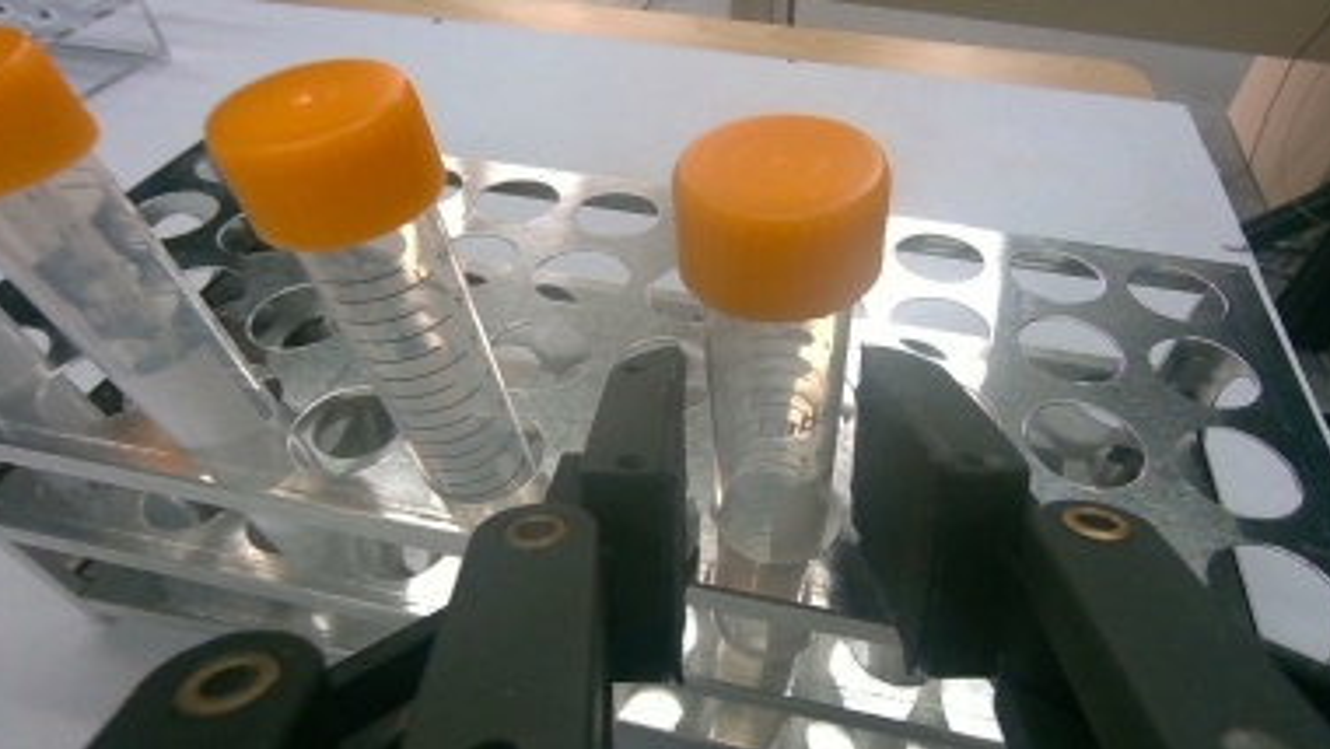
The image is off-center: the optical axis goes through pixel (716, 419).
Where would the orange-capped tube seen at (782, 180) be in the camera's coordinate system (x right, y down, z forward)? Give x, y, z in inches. (0.2, -0.8, 2.5)
